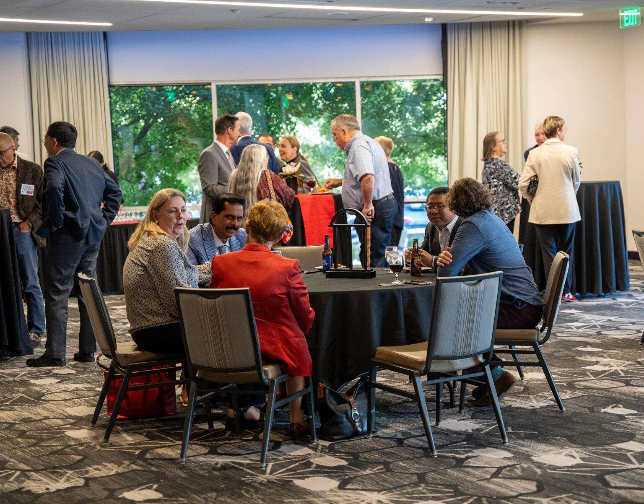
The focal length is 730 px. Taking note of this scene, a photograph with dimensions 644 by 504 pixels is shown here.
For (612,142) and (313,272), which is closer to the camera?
(313,272)

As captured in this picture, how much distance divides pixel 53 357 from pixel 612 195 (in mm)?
5548

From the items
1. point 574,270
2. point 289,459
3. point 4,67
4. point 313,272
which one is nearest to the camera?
point 289,459

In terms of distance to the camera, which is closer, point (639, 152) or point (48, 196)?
point (48, 196)

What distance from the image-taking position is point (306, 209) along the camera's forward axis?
6.80 metres

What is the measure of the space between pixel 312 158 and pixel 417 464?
25.5 feet

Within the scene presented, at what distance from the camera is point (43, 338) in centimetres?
628

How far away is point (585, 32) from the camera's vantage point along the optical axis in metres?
10.2

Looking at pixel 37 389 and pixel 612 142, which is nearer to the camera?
pixel 37 389

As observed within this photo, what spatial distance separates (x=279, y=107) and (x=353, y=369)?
7.23m

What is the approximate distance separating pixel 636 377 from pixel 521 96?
6475mm

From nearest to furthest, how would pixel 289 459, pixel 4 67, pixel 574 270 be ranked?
pixel 289 459
pixel 574 270
pixel 4 67

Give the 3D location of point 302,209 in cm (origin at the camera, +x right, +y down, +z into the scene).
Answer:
(-18, -40, 679)

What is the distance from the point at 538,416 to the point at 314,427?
1.17 meters

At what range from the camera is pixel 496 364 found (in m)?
3.70

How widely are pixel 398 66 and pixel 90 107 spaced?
4.25m

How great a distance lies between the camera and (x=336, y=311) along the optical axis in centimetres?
353

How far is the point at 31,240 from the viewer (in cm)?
594

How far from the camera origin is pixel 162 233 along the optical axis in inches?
141

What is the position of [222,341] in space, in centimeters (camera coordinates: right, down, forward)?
(-42, 38, 306)

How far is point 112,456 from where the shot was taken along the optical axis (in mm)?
3289

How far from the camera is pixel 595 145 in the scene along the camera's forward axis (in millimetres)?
10414

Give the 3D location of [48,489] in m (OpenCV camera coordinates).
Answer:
(-1.09, 0.95, 2.92)
